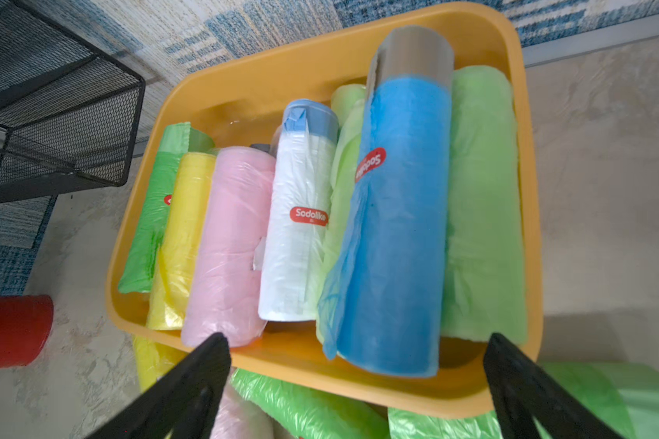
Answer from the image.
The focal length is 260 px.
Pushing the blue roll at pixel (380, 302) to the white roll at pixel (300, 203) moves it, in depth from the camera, farther
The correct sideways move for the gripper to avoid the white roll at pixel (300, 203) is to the right.
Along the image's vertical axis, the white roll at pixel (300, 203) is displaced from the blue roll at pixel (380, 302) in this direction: up.
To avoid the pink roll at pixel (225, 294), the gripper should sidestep right.
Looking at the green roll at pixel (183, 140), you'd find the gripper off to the right in this shot.
